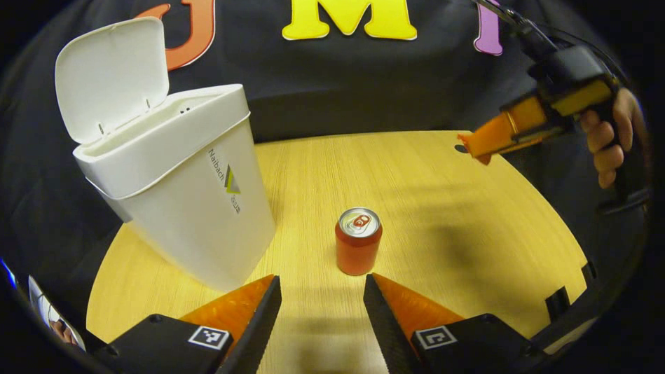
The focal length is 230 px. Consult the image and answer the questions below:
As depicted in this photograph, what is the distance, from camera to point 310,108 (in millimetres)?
554

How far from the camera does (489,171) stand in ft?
1.69

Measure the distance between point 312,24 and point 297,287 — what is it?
23.91 inches

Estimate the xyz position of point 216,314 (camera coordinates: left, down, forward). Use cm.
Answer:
(5.7, 7.1, 8.3)

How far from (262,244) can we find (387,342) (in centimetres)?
29.8

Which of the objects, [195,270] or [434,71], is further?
[434,71]

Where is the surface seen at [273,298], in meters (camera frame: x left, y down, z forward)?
(0.035, 0.076, 0.117)

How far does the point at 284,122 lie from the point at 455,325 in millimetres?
604

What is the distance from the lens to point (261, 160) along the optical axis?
0.58 meters

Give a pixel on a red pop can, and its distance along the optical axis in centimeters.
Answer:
(358, 240), 25.6 centimeters

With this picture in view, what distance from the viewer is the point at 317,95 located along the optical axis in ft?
1.72

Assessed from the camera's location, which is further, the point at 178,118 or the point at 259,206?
the point at 259,206

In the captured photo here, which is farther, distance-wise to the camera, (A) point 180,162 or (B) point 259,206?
(B) point 259,206

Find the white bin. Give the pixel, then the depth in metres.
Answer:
(189, 190), 0.185 metres

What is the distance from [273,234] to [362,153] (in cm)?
34.2

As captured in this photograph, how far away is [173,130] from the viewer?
14.8 centimetres

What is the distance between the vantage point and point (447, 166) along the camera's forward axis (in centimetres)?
53.5

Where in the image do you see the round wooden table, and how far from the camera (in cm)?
(441, 211), 41.3 cm

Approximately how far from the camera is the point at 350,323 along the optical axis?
10.04 inches

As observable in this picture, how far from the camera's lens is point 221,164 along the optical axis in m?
0.22
